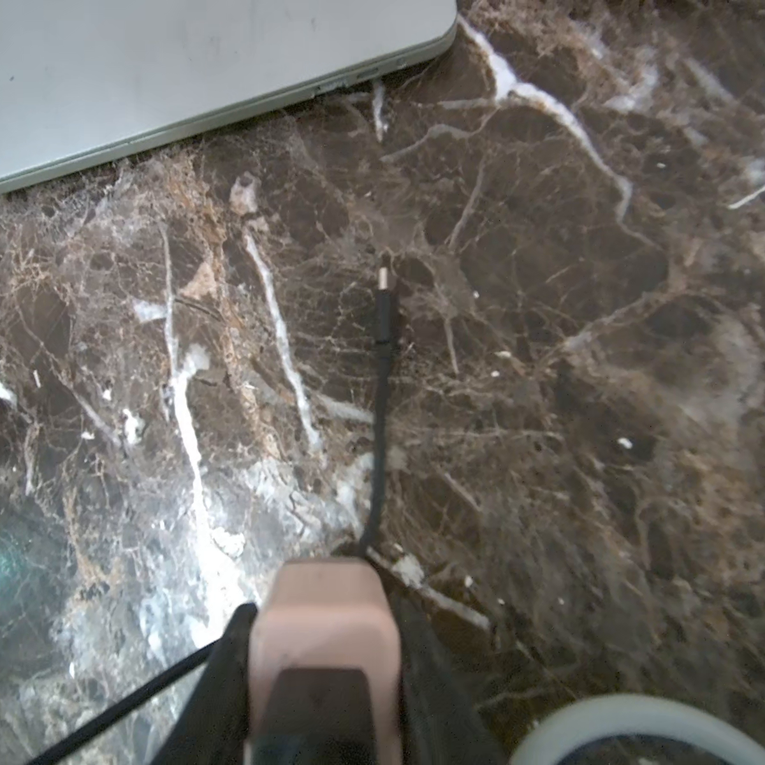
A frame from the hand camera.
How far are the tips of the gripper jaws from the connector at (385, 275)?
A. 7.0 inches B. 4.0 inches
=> B. 4.0 inches
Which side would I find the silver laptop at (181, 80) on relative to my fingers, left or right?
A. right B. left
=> B. left
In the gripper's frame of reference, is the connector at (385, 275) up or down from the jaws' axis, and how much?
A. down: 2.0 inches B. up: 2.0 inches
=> B. up: 2.0 inches
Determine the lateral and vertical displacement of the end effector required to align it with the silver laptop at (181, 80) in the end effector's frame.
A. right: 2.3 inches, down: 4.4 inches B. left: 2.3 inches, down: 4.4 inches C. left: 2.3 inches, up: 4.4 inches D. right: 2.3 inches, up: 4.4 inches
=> C. left: 2.3 inches, up: 4.4 inches
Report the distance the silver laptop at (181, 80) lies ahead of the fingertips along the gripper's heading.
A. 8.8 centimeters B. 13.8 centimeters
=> B. 13.8 centimeters
